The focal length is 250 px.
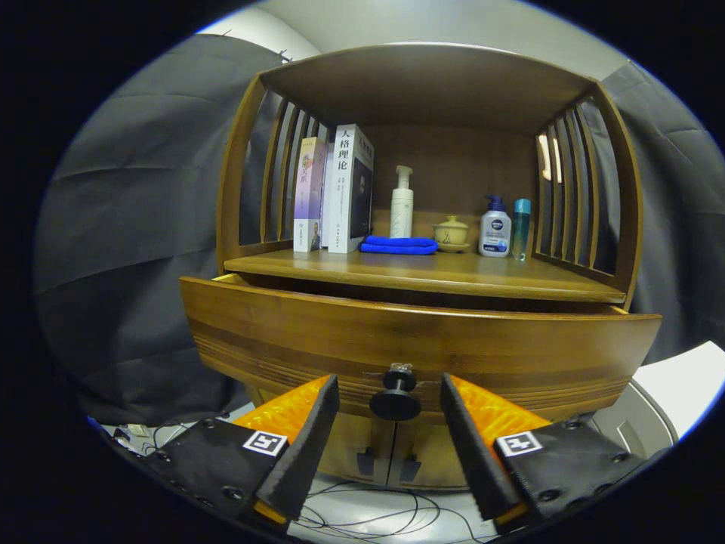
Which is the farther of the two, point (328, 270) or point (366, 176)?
point (366, 176)

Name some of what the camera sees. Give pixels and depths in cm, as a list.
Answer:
- black round knob (396, 400): 13.1 cm
- small lidded pot (451, 234): 45.2 cm
- countertop (427, 276): 25.3 cm
- white pump bottle (402, 204): 46.6 cm
- folded blue cloth (399, 245): 42.3 cm
- lotion bottle (495, 227): 42.2 cm

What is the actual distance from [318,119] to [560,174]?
0.57 meters

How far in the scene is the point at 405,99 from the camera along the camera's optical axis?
0.38 m

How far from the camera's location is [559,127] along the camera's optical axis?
283 mm

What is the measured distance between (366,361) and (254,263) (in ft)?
0.70

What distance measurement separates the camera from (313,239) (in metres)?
0.44

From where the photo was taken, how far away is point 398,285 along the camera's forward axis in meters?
0.24

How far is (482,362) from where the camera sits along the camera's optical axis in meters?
0.16

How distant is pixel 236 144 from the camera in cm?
27.6

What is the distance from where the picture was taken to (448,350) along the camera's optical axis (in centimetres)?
16.2

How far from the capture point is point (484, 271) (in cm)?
28.5

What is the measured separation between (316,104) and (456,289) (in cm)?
52.4

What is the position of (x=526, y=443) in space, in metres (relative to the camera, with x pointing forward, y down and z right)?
(0.050, 0.068, 0.053)

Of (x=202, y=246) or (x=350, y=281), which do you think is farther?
(x=202, y=246)

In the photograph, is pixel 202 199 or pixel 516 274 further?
pixel 202 199

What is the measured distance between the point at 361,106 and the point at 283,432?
1.999 feet

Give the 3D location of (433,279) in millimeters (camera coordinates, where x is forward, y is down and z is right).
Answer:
(237, 9, 70)
